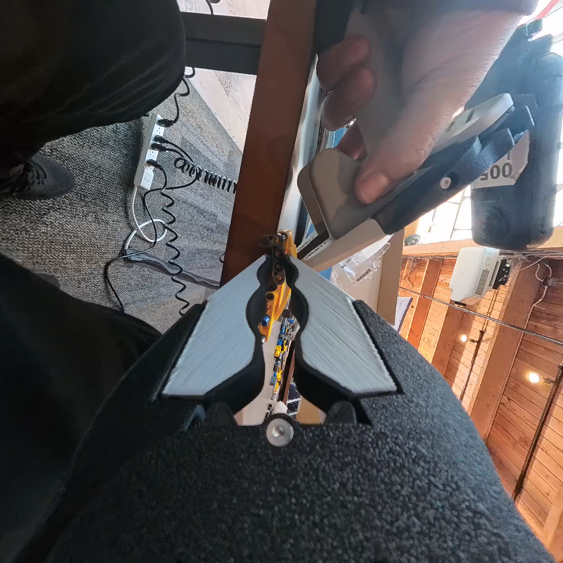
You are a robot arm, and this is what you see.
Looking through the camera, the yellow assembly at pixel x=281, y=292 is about 16.1 centimetres away.
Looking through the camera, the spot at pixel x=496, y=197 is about 16.4 centimetres away.
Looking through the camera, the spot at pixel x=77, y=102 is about 13.2 centimetres away.
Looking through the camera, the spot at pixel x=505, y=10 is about 9.4 centimetres away.
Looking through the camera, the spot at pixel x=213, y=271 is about 170.1 centimetres away.
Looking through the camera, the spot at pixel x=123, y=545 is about 3.8 centimetres away.
